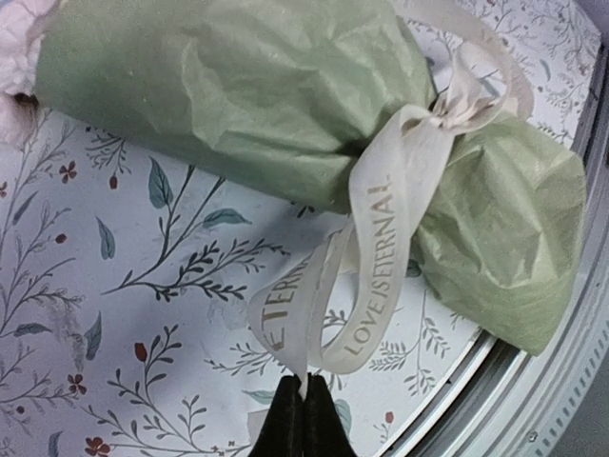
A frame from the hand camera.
Q1. Given 300mm, is the spot at (537, 316) nearer the camera than that?
A1. yes

Q2. depth from camera for the spot at (481, 220)
I need it in mm.
A2. From the viewpoint of this photo, the spot at (481, 220) is 135mm away.

Q3. Looking at this photo, what's the depth of the spot at (108, 157)? I need it in mm.
A3. From the viewpoint of this photo, the spot at (108, 157) is 172mm away.

Q4. Looking at this photo, is the spot at (264, 186) or the spot at (369, 392) farther from where the picture was taken?
A4. Comparing the spot at (264, 186) with the spot at (369, 392), the object at greater depth is the spot at (369, 392).

Q5. Tell me the distance between the spot at (108, 157) and the spot at (463, 316). I need it in mm.
A5. The spot at (463, 316) lies at a distance from the spot at (108, 157) of about 239mm.

Q6. Looking at this photo, what's the depth of the spot at (463, 316)? I need it in mm.
A6. From where the picture was taken, the spot at (463, 316) is about 177mm away.

